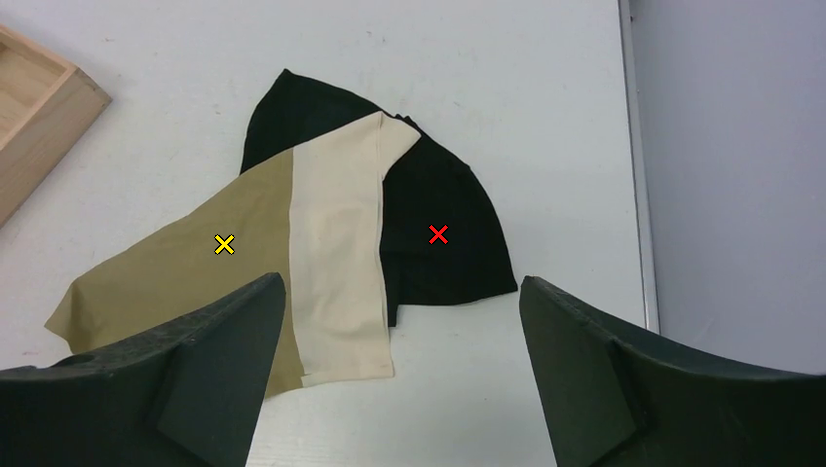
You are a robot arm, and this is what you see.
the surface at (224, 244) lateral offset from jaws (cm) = 15 left
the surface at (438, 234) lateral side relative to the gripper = right
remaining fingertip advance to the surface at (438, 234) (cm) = 15
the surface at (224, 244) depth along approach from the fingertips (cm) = 13
